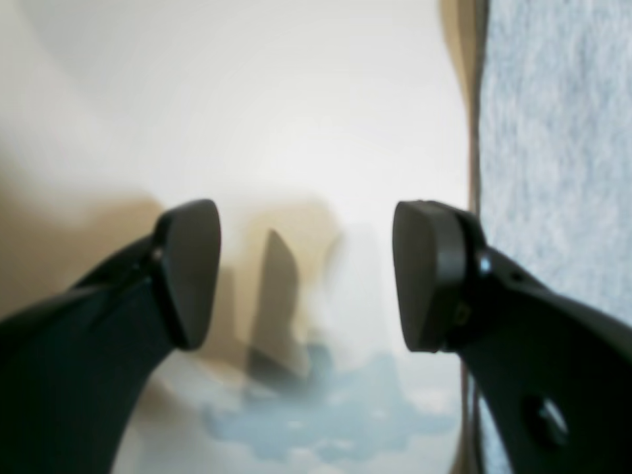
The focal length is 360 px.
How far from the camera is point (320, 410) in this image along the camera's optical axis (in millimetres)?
164

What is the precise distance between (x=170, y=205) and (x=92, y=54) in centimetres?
8.7

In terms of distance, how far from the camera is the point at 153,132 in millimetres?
175

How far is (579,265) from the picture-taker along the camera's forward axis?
0.142 m

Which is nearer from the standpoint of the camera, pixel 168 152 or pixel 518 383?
pixel 518 383

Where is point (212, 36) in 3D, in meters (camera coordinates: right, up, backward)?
(-0.048, 0.093, -0.167)

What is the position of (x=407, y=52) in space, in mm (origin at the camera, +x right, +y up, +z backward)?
(38, 78, -151)

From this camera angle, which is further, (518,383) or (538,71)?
(538,71)

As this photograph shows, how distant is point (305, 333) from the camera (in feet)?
0.541

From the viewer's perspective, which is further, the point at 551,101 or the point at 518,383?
the point at 551,101

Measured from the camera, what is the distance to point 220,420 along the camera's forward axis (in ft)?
0.570

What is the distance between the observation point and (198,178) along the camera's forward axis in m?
0.172

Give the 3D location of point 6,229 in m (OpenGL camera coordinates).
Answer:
(-0.172, 0.004, -0.195)

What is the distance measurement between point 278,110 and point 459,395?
14.8 centimetres

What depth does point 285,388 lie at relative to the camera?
0.167 meters

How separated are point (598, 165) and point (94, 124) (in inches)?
9.00

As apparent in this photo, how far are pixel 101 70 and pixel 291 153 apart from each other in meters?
0.108

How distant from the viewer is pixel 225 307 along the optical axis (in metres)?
0.172

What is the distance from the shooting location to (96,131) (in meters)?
0.181

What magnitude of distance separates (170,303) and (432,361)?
4.65 inches

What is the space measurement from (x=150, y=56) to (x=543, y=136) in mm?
180
